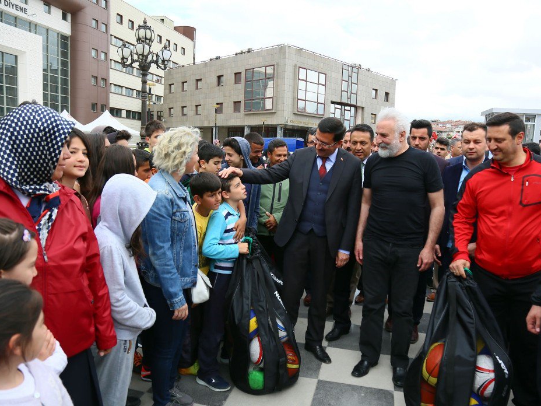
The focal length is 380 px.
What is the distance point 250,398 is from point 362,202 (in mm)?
1822

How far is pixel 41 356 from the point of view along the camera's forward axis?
1344 mm

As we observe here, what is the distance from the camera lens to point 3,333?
41.0 inches

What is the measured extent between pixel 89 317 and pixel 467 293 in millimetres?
2244

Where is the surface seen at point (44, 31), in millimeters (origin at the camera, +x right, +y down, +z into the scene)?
(-18375, -13970, 30748)

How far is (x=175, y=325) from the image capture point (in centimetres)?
242

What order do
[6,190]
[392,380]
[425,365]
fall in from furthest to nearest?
1. [392,380]
2. [425,365]
3. [6,190]

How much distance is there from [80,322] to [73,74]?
3947 centimetres

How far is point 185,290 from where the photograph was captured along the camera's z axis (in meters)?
2.58

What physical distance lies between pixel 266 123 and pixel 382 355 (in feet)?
106

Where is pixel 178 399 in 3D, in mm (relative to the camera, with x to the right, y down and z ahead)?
(-625, 1339, 2574)

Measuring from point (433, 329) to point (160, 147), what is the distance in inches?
83.3

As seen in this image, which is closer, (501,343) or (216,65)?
(501,343)

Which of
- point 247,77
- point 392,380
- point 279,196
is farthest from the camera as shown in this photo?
point 247,77

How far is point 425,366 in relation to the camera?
2.40 m

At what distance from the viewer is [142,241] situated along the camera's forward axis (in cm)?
224

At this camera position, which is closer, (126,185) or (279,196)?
(126,185)

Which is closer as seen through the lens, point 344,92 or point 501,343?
point 501,343

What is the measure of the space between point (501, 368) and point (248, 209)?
96.8 inches

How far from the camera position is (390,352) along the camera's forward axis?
11.3 feet

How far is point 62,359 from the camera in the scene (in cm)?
142

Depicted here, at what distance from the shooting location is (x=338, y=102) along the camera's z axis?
124 feet

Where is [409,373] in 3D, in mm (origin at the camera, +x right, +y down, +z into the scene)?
(935, 1142, 2541)
